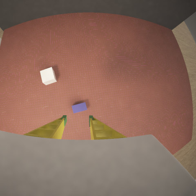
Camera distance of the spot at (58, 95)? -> 40.3 cm.
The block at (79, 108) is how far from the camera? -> 38.1 cm, roughly.
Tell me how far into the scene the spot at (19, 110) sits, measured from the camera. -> Close to 35.7 cm.
